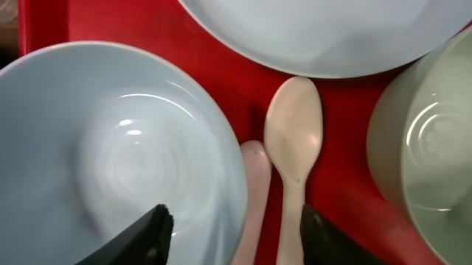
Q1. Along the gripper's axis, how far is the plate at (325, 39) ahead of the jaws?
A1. Roughly 3.0 in ahead of the tips.

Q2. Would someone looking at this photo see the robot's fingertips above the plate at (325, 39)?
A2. No.

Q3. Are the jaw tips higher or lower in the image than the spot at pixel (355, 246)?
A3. In the image, the jaw tips appear higher than the spot at pixel (355, 246).

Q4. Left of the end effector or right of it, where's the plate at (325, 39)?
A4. The answer is right.

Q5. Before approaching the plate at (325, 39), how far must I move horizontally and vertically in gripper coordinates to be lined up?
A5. Move the gripper 2.0 in to the right and 2.4 in up.

